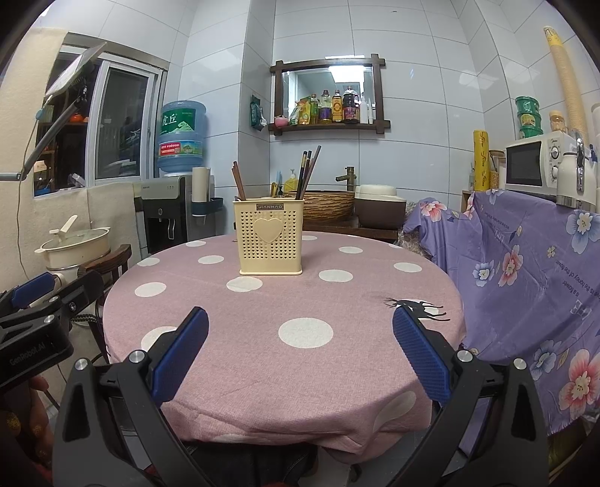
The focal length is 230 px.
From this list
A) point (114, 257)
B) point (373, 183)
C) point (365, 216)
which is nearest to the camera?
point (114, 257)

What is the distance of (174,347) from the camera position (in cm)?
7.2

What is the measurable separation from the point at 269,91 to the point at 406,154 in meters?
1.004

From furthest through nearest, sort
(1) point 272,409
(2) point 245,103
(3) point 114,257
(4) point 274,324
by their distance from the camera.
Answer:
(2) point 245,103
(3) point 114,257
(4) point 274,324
(1) point 272,409

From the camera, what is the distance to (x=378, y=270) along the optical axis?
1.636 ft

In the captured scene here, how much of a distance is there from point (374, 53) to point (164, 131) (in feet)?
4.501

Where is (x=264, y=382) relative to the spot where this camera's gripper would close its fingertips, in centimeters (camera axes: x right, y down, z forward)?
(-3.8, 10.5, 7.0)

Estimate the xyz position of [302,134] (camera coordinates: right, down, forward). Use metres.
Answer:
(0.015, -0.703, 1.392)

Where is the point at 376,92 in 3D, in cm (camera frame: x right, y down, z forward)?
(47.4, -93.3, 115.7)

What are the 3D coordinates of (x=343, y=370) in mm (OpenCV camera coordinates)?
(46, 137, 217)

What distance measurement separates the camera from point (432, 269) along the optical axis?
49.2cm

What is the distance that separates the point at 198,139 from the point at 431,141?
4.459 ft

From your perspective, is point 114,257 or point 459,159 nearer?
point 114,257

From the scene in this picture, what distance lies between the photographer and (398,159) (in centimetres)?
126.7

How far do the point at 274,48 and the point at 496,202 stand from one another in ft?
5.738

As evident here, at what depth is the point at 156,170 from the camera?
113.5 centimetres

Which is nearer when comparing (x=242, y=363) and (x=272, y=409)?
(x=272, y=409)

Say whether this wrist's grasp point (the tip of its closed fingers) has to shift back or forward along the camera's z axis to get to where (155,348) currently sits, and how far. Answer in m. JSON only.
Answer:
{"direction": "back", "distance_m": 0.062}

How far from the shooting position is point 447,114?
3.548ft

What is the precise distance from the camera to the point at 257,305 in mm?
357

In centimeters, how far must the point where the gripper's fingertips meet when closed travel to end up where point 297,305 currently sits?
23.7

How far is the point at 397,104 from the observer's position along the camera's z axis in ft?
3.838

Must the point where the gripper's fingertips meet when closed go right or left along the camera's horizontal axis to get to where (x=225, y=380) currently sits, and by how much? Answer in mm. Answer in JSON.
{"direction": "left", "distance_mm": 79}

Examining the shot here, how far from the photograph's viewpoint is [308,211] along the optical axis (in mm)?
1068

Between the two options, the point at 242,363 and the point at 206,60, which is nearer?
the point at 242,363

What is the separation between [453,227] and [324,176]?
0.860m

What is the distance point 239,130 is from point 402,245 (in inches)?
39.12
